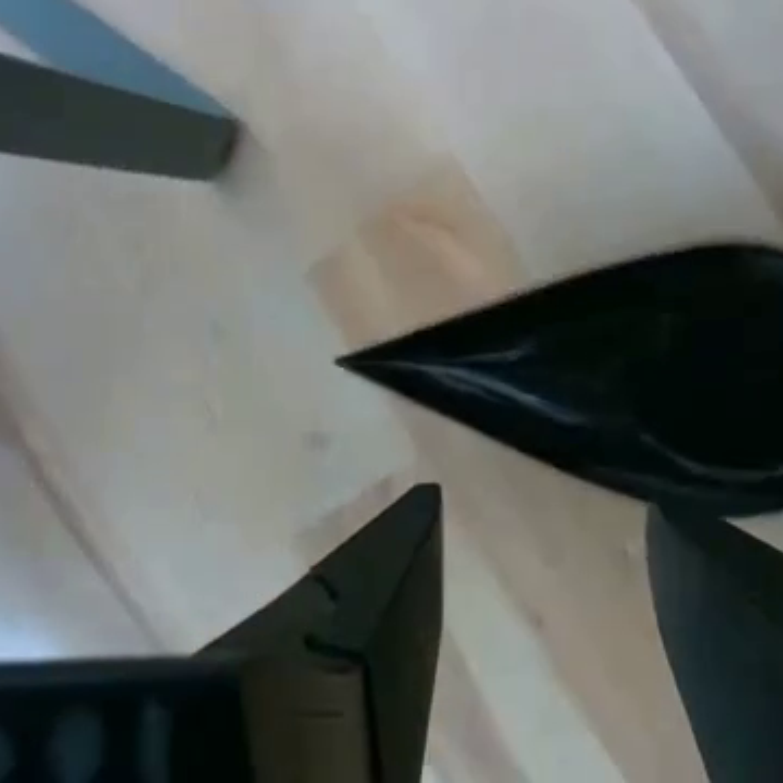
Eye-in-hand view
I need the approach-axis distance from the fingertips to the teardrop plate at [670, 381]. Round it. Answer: Around 3 cm to go.
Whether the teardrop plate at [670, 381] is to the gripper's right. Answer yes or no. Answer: Yes
